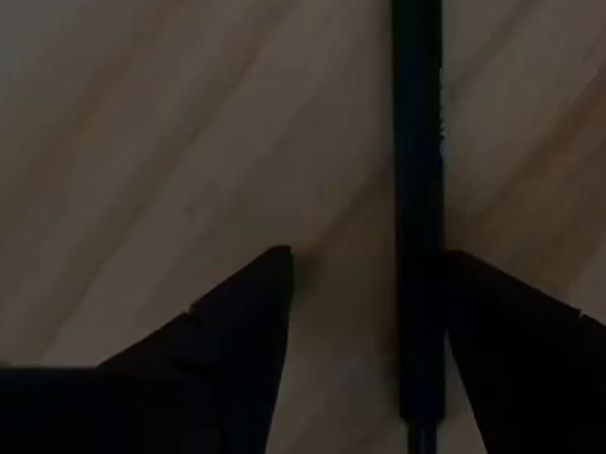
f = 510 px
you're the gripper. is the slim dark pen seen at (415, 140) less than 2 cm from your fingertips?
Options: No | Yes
No
